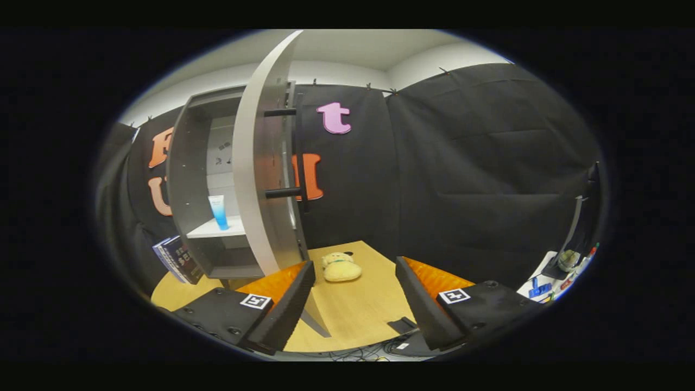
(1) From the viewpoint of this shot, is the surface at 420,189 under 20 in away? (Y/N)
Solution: N.
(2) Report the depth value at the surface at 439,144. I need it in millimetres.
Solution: 858 mm.
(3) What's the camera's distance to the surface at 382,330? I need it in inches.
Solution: 14.0 in.
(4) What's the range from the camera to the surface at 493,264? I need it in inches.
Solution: 25.2 in.
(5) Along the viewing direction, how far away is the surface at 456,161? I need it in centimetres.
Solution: 79.0 cm.
